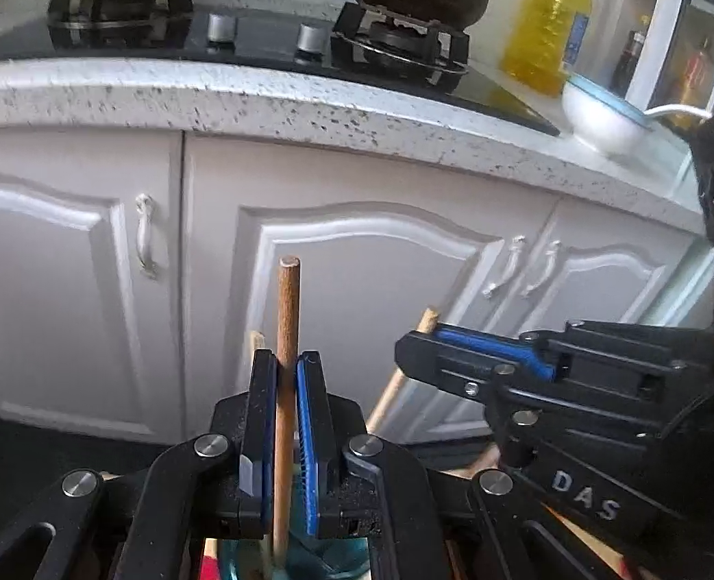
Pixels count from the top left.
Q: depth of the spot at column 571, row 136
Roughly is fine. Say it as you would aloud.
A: Fifty-two centimetres.
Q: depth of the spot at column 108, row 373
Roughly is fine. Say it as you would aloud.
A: Fifty-six centimetres.
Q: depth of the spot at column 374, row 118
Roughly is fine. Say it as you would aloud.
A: Thirty-four centimetres.
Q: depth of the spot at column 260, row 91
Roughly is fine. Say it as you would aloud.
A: Thirty-one centimetres.
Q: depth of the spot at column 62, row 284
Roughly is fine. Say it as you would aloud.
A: Forty-two centimetres.
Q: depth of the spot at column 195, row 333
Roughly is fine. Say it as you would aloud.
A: Fifty-three centimetres.
